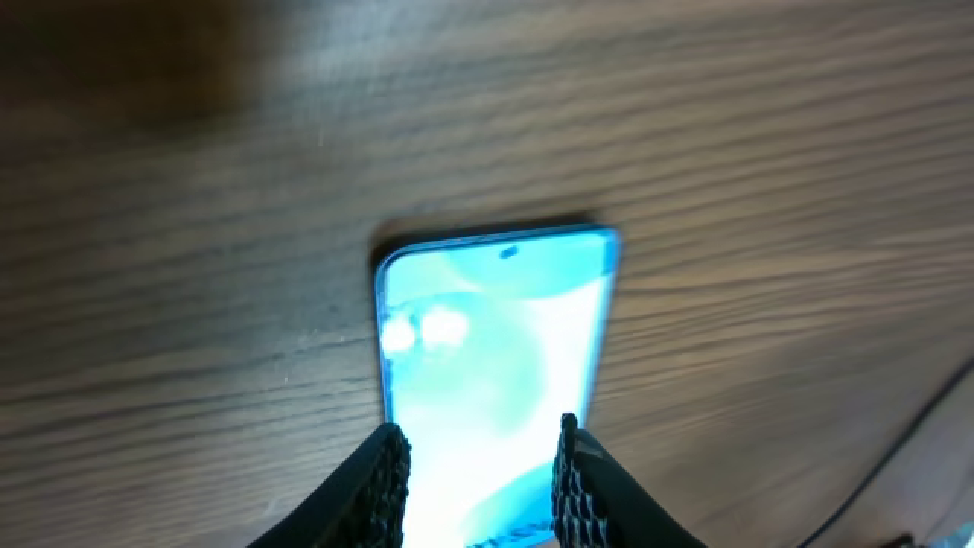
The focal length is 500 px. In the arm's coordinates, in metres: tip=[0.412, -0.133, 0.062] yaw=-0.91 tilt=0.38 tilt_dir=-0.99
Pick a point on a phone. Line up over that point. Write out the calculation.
Phone: at (492, 302)
Spot straight below the gripper: (410, 302)
Offset right in the picture ≈ 0.025 m
Offset up in the picture ≈ -0.005 m
Picture right, in the arm's axes = (cos(yaw), sin(yaw)) = (cos(-0.91), sin(-0.91)) = (0.614, -0.790)
Picture up, in the arm's axes = (-sin(yaw), cos(yaw)) = (0.790, 0.614)
Move = offset right × picture right + offset up × picture up = 0.025 × (0.614, -0.790) + (-0.005) × (0.790, 0.614) = (0.011, -0.023) m
New position = tip + move = (0.412, -0.133) + (0.011, -0.023) = (0.423, -0.156) m
Length of the move = √(0.011² + (-0.023)²) = 0.025 m
Lined up to begin with (within 0.02 m)? 0.025 ≥ 0.02, so no
